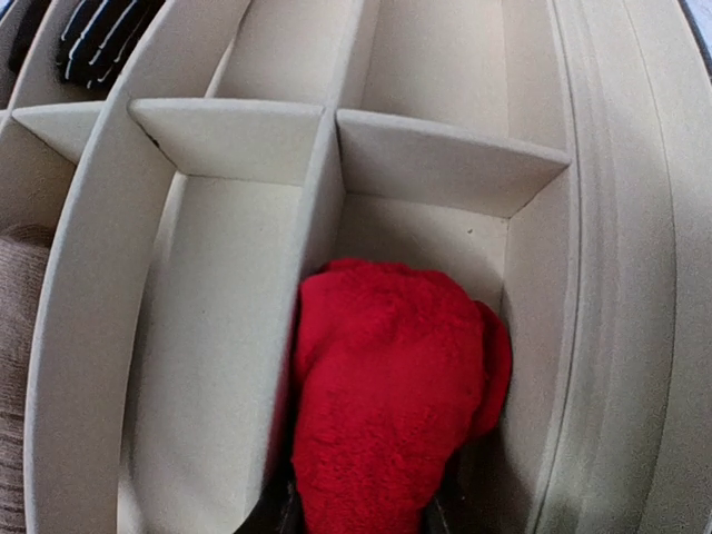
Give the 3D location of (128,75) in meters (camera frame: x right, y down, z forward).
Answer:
(-0.061, -0.050, 0.079)

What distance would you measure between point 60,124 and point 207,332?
3.44 inches

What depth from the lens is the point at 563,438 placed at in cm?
6.7

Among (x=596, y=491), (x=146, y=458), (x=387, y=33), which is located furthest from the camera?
(x=387, y=33)

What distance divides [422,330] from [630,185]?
64 millimetres

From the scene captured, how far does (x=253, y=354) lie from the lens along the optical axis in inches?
4.62

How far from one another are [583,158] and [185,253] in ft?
0.411

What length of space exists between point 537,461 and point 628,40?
12.3 centimetres

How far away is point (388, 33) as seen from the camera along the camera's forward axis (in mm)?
140

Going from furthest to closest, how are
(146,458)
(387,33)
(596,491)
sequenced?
(387,33)
(146,458)
(596,491)

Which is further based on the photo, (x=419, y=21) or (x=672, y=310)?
(x=419, y=21)

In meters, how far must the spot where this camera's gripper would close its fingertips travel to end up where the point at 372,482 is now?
0.034

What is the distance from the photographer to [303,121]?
0.279 ft

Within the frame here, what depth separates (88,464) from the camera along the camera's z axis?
79 mm

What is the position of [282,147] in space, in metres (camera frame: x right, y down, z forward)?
(-0.021, -0.032, 0.100)

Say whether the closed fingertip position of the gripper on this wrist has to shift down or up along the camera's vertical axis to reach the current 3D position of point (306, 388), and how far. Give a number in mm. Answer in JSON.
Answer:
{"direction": "up", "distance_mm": 28}

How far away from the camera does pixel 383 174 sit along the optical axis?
0.104 meters

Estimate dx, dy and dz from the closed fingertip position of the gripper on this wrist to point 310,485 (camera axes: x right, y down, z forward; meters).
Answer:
(-0.010, -0.010, -0.030)

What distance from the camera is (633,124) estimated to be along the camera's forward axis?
3.11 inches

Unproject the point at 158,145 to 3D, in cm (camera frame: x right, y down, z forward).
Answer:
(-6.1, -3.7, 10.2)

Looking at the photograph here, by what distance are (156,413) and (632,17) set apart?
212mm

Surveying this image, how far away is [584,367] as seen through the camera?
0.070m

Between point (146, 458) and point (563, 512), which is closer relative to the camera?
point (563, 512)

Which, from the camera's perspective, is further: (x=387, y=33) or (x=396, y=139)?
(x=387, y=33)

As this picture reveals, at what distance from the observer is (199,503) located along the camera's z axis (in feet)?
0.360

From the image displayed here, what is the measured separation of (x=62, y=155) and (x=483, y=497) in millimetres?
187

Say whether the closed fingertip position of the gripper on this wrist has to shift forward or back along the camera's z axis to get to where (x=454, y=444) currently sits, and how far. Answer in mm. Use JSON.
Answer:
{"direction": "back", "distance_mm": 25}
